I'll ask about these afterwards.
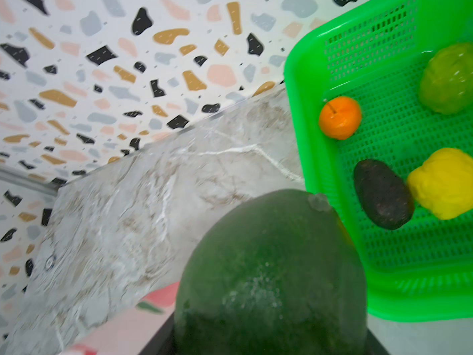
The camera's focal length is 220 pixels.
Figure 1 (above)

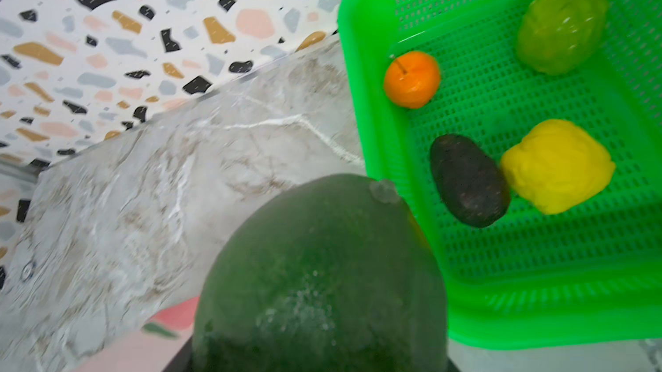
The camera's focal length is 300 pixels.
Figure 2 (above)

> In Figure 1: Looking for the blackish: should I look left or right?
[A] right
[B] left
[A]
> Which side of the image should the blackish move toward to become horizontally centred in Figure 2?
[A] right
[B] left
[B]
